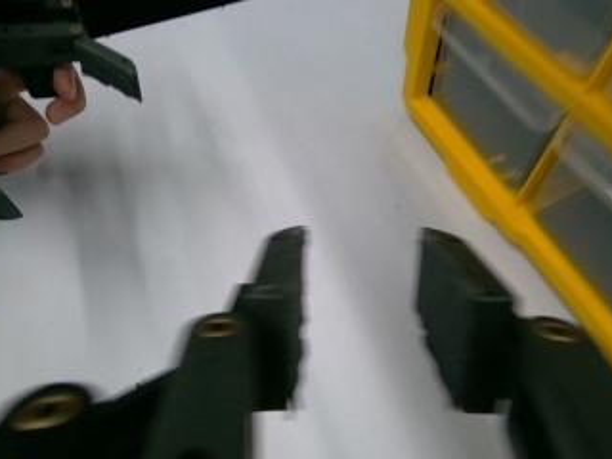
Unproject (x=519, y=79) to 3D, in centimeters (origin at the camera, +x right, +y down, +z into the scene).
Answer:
(11.8, -8.3, 22.3)

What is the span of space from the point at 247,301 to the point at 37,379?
257 mm

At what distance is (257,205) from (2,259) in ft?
0.620

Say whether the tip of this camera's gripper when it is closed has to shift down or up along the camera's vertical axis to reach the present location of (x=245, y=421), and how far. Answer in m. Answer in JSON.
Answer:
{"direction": "down", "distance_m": 0.017}

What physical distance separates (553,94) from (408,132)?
14.9cm

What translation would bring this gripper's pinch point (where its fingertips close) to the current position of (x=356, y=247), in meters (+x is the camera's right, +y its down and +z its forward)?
(0.023, 0.006, 0.184)

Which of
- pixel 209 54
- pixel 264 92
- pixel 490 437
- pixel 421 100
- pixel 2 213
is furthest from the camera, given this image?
pixel 209 54

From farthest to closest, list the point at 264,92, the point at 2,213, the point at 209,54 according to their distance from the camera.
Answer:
the point at 209,54 → the point at 264,92 → the point at 2,213

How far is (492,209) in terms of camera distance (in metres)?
0.284

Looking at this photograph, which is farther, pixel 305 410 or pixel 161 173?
pixel 161 173

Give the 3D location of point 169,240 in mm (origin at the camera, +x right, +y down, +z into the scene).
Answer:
(-100, 8, 309)

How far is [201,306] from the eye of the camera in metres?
0.280

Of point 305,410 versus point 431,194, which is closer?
point 305,410

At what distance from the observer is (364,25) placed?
1.410 feet

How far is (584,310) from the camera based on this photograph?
9.46 inches

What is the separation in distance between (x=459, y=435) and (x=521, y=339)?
0.197 meters

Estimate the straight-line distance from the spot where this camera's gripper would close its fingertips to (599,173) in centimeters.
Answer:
15.6

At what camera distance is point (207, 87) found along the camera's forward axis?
1.289 ft

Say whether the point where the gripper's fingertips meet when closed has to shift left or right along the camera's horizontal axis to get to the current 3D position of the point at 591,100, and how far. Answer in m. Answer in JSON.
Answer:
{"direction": "right", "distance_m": 0.122}

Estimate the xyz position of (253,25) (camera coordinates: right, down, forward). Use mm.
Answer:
(-55, -215, 439)

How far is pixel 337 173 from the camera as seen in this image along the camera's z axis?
33.2cm

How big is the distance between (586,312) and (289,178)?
8.69 inches

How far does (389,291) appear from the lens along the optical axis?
0.277m

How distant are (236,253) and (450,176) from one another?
17.5 centimetres

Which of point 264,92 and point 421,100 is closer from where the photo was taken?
point 421,100

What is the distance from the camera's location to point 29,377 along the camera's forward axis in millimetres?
264

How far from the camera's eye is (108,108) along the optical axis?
0.387 metres
